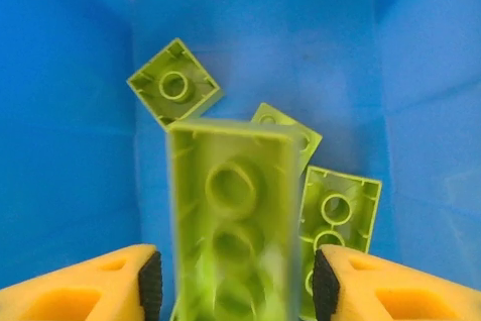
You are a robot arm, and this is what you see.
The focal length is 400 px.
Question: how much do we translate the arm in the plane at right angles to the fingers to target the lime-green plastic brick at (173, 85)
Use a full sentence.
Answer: The gripper is lined up with the lime-green plastic brick at (173, 85) once it moves 3.0 centimetres left and 0.3 centimetres up.

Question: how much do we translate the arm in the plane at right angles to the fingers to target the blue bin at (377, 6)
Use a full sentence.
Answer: The gripper is lined up with the blue bin once it moves 6.8 centimetres right and 3.6 centimetres up.

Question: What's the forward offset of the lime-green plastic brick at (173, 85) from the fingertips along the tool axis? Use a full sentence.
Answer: The forward distance from the fingertips along the gripper's axis to the lime-green plastic brick at (173, 85) is 10.5 centimetres.

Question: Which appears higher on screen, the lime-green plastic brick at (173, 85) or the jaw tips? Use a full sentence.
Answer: The lime-green plastic brick at (173, 85) is higher in the 2D image.

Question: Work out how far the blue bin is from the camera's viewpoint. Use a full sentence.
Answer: As far as I can tell, the blue bin is 19.2 centimetres from the camera.

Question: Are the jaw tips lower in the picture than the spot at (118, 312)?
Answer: No.

